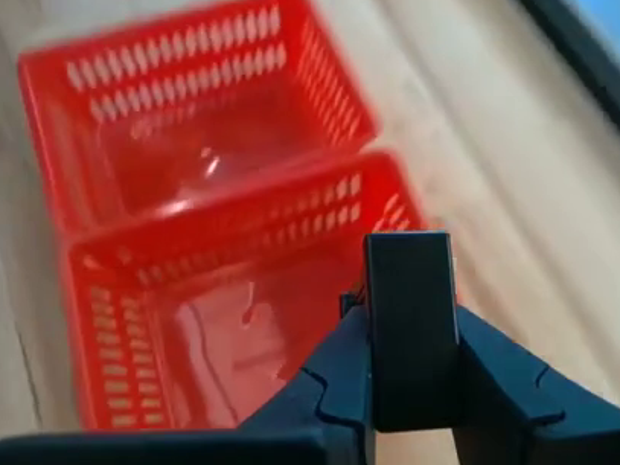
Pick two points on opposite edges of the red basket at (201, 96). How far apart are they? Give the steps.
Real size ≈ 15.2 cm
Edge pixels: (36, 149), (340, 59)
Size in pixels = √((340 − 36)² + (149 − 59)²) = 317 px
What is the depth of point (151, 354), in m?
0.239
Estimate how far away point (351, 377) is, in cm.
7.1
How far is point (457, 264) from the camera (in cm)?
27.8
